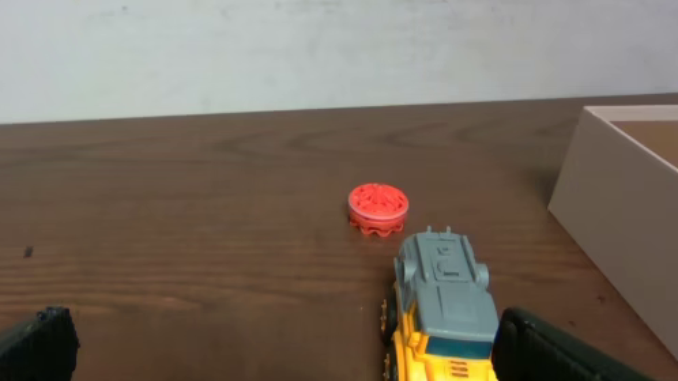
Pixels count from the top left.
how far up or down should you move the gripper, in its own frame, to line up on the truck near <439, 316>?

Down: 9.0 cm

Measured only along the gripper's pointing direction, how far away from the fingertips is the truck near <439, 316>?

9.8 cm

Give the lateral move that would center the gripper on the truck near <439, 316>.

Right: 8.2 cm

